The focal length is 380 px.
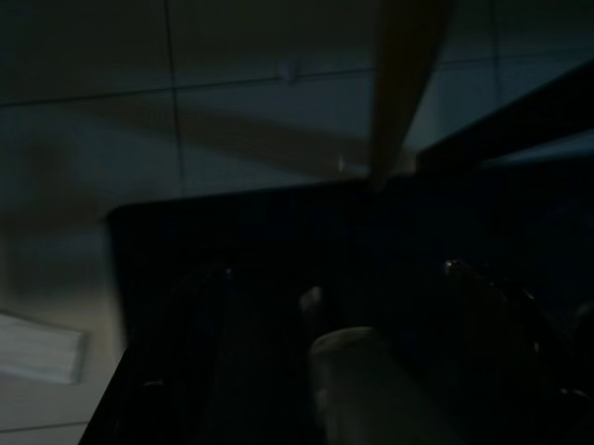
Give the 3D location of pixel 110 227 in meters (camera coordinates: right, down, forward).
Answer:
(-0.320, 0.009, 0.639)

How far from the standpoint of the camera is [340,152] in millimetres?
654

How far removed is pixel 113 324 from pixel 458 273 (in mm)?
655

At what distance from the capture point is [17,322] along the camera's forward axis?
62.6cm

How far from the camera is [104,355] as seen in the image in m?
0.631

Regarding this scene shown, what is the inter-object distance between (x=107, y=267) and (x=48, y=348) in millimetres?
162

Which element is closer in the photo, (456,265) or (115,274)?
(456,265)

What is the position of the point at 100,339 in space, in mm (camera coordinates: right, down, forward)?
(-334, 198, 631)

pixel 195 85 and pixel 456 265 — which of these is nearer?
pixel 456 265

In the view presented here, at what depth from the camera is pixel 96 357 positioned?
630 millimetres

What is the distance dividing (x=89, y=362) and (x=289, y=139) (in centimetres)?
50.3

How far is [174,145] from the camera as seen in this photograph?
0.649 m

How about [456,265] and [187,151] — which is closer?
[456,265]

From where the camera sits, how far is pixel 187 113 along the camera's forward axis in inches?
25.68

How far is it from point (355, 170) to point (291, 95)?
171 mm

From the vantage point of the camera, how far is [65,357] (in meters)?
0.625

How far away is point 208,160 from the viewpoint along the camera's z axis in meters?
0.648

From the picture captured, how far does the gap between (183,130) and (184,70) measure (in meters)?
0.106

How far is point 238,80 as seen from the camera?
2.153 feet

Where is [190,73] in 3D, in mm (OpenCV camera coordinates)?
(-190, -259, 656)

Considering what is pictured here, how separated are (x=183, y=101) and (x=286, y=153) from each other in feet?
0.658
